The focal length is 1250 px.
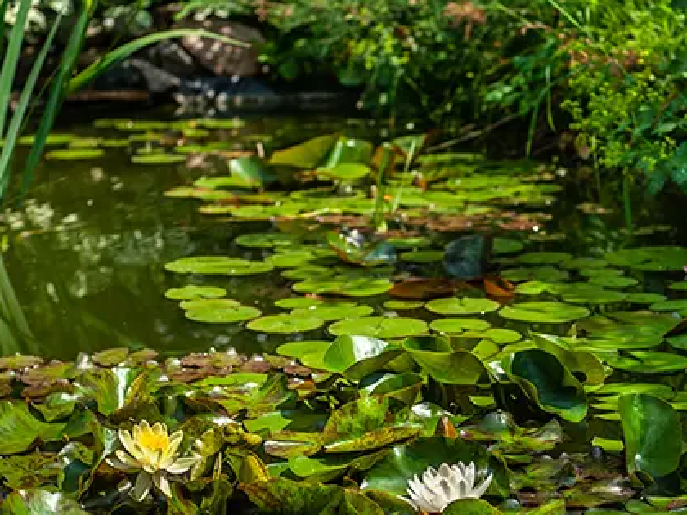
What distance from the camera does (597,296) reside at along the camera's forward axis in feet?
8.33

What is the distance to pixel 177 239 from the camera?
324cm

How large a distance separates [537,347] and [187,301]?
860 mm

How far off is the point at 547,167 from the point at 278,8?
78.1 inches

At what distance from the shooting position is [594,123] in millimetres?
2815

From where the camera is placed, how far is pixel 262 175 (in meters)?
3.86

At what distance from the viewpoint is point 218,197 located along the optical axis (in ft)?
12.1

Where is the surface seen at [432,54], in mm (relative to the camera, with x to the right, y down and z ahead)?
(334, -759, 4649)

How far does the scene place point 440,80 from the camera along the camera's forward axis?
5.01 metres

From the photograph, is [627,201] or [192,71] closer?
[627,201]

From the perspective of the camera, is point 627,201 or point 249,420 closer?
point 249,420

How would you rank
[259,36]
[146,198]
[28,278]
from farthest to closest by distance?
1. [259,36]
2. [146,198]
3. [28,278]

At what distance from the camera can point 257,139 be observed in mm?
4871

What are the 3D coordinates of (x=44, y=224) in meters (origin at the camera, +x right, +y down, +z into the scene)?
(-0.83, -0.09, 3.51)

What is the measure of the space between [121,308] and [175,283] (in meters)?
0.20

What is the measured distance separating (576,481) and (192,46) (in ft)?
17.0

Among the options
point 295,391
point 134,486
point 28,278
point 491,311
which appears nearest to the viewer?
point 134,486

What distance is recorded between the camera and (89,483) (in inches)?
64.0

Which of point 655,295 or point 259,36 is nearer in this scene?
point 655,295

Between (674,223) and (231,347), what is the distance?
1.44 metres

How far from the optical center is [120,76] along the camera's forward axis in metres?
6.48

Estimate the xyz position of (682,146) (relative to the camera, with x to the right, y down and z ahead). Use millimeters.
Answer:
(718, -235, 2620)

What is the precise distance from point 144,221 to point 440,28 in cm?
163
